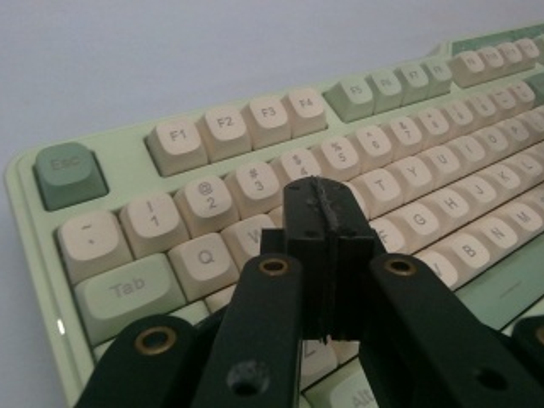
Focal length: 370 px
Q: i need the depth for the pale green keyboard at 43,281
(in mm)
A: 107 mm
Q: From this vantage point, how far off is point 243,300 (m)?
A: 0.063 m
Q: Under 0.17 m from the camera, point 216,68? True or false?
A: false
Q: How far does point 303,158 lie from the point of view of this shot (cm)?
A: 14.1 cm
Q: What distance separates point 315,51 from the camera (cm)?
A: 25.1 cm
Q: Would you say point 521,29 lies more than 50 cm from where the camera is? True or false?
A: false
